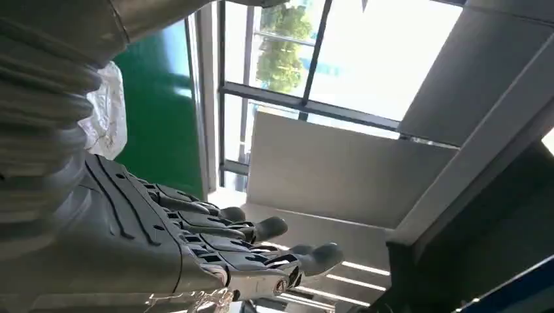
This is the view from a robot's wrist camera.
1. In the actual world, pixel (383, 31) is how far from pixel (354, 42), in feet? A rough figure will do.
1 foot.
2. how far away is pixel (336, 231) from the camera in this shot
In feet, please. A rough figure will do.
14 feet.
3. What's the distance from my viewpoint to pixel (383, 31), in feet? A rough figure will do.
9 feet.
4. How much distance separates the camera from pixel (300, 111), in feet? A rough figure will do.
11 feet.
